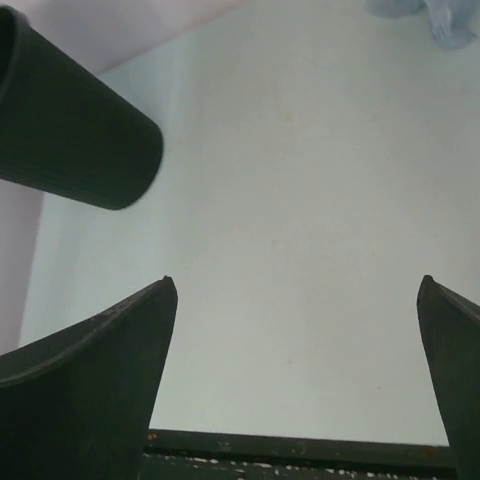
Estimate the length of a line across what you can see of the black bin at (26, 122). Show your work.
Actual size: about 19.5 cm
Edges: (0, 178), (87, 72)
Size in the image = sqrt((87 - 0)^2 + (178 - 72)^2) = 137 px
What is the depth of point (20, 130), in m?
0.544
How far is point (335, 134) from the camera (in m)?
0.593
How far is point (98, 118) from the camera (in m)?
0.636
